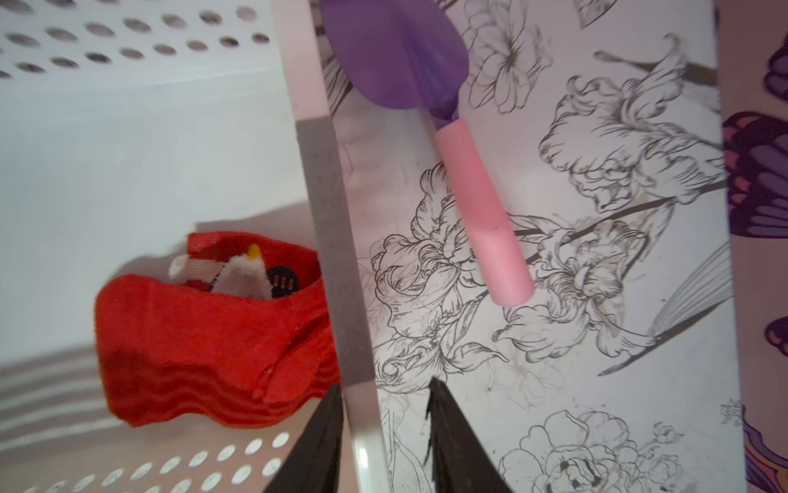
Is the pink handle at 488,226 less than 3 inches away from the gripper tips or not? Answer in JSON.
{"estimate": false}
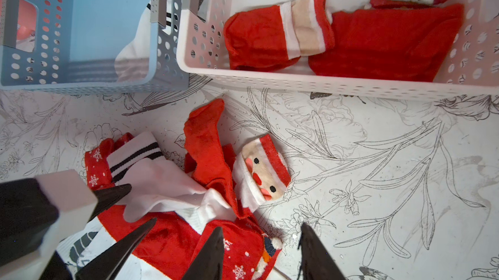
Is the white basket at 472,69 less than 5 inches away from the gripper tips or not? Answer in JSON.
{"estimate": false}
